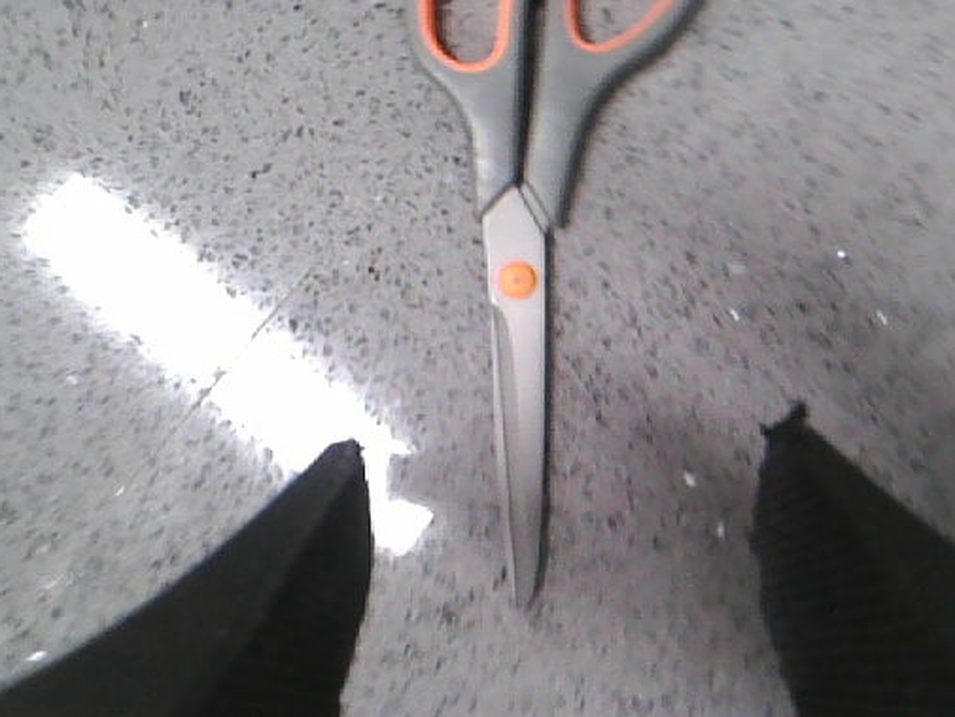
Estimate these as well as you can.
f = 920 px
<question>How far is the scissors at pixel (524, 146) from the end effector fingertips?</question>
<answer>0.137 meters</answer>
